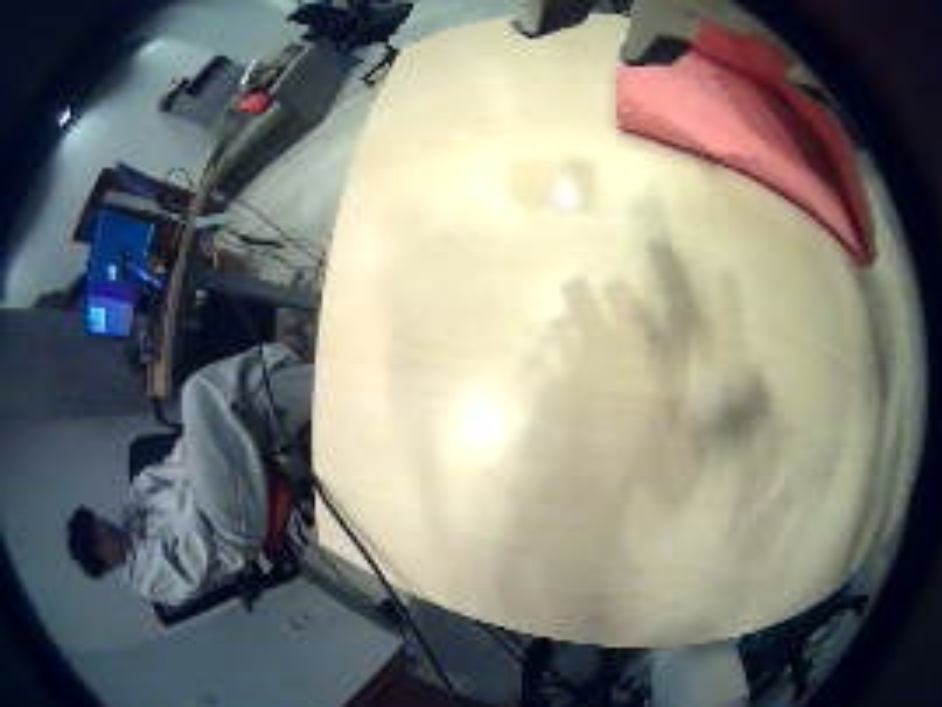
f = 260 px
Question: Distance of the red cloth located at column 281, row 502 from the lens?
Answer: Roughly 73.5 centimeters from the viewpoint.

